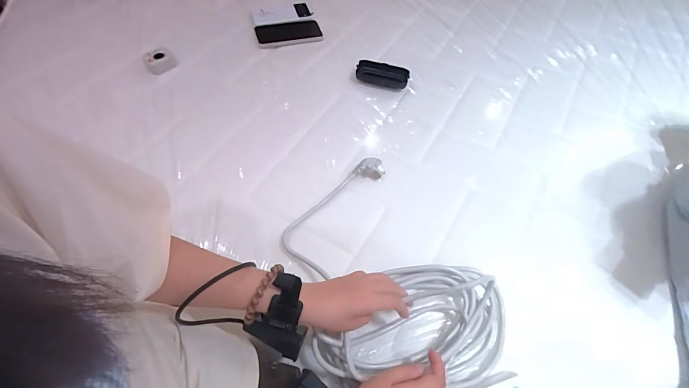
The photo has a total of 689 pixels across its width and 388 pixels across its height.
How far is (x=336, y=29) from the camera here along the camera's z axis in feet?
2.911

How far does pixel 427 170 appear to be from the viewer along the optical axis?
63.4cm

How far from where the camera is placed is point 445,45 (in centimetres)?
86.3

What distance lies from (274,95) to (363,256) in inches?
15.74

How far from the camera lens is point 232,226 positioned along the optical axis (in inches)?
21.36

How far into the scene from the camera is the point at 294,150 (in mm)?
641

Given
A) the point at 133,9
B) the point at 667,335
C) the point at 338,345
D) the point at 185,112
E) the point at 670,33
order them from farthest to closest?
the point at 670,33
the point at 133,9
the point at 185,112
the point at 667,335
the point at 338,345

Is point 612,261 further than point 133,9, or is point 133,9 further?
point 133,9

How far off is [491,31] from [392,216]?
2.064 feet

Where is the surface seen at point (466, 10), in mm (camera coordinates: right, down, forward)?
(342, -512, 950)

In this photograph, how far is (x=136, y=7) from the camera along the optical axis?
877 millimetres

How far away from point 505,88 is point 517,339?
1.776ft

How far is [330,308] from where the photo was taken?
382 millimetres

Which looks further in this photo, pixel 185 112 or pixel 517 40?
pixel 517 40

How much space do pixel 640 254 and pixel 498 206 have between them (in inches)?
9.51

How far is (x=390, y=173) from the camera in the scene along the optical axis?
619 mm

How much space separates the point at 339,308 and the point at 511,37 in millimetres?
837

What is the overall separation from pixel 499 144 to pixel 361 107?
284 mm

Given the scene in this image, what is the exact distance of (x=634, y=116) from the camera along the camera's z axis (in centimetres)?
74.7

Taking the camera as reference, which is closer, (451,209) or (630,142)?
(451,209)

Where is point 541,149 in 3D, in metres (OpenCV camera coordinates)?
(0.388, -0.087, 0.670)

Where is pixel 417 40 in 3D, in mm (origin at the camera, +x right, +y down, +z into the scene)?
(187, -391, 866)

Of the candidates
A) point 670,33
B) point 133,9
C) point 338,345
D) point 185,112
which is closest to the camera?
point 338,345
